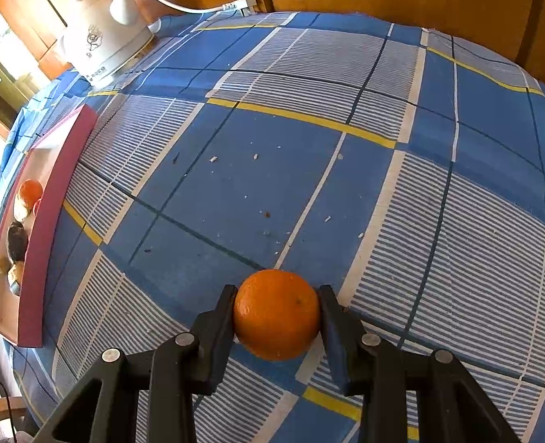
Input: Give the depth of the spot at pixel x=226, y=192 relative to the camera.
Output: 16.3 cm
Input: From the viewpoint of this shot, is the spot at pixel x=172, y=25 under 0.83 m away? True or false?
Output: True
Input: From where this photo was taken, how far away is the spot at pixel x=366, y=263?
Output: 12.4 cm
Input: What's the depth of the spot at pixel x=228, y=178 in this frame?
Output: 16.7 cm
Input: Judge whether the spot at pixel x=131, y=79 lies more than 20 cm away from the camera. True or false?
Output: True
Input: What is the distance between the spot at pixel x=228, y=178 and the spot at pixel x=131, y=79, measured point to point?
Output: 26.8 cm
